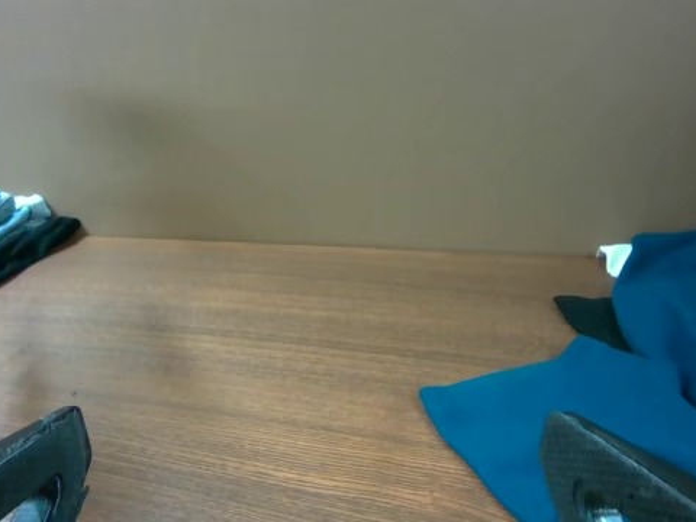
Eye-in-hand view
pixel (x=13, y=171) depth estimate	27.1 in
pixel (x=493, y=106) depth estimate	20.5 in
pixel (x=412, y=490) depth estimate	11.7 in
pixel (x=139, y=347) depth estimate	17.5 in
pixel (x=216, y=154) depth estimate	24.0 in
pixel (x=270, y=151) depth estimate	23.4 in
